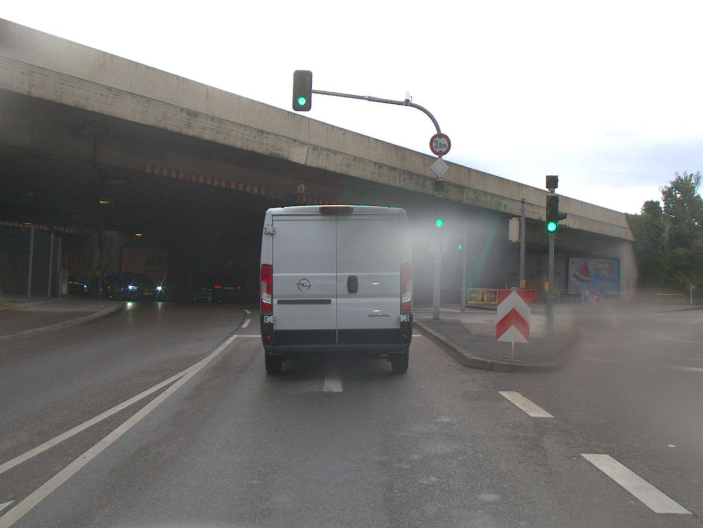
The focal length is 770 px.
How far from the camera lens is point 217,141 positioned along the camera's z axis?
26.2 m

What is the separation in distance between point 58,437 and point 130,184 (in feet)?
82.7

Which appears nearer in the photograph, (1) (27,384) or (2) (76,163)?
(1) (27,384)

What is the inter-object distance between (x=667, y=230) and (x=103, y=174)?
48.3m

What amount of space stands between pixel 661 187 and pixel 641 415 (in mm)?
61069

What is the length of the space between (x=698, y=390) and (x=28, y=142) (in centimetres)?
2058

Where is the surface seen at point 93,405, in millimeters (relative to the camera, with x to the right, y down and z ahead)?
(-2713, 1414, 8194)

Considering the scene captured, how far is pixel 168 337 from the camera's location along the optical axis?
633 inches

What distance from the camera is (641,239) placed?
57.2 metres

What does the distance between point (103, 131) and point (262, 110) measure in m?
5.73

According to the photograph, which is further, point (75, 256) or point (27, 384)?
point (75, 256)

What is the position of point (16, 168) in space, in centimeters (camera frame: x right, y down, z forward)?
(-1205, -327, 2803)

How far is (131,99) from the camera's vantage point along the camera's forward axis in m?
23.5

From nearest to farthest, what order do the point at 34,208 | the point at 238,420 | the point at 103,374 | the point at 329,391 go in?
the point at 238,420 < the point at 329,391 < the point at 103,374 < the point at 34,208

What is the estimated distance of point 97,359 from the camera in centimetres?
1210

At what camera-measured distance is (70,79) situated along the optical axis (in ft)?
72.0

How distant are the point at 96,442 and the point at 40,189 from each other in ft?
98.1

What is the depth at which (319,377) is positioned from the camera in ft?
33.9

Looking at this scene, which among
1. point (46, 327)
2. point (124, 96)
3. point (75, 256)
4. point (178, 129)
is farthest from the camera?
point (75, 256)

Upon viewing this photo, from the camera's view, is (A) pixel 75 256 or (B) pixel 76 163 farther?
(A) pixel 75 256

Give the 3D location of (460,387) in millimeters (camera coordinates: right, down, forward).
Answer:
(1333, 1441, 9470)

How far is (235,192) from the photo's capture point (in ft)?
103

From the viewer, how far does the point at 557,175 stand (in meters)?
17.3
